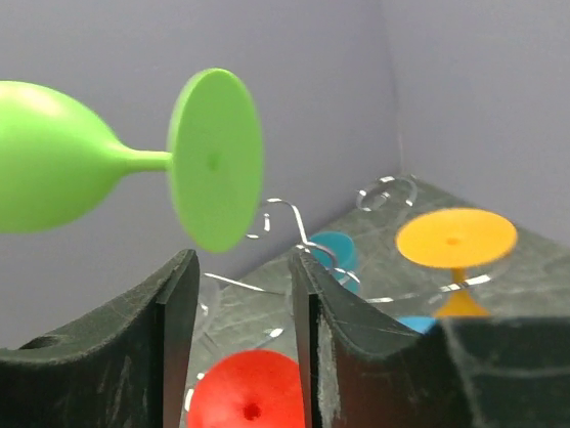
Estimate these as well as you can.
sensor-to-spot at (171, 380) distance ... 10.5 cm
the spot at (261, 321) behind the spot at (165, 419) (depth) ... 65.3 cm
distance camera to the spot at (495, 76) ... 67.5 cm
